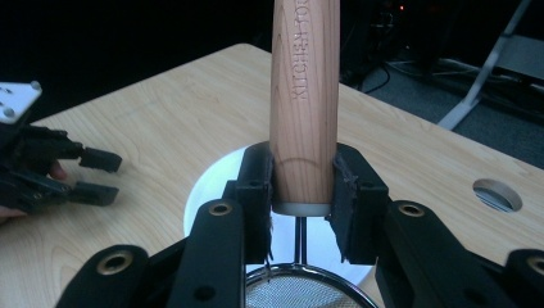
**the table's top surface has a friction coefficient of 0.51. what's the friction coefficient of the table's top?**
it's 0.51.

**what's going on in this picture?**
a black gripper is holding a mesh strainer by its wooden handle above a white round plate on a light wood table, with another black gripper off to the left.

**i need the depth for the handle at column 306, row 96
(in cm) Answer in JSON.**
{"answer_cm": 9.1}

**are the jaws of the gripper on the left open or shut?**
they're open, with a gap between the two fingers.

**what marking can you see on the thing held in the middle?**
it has lettering on it that starts with "kitchen".

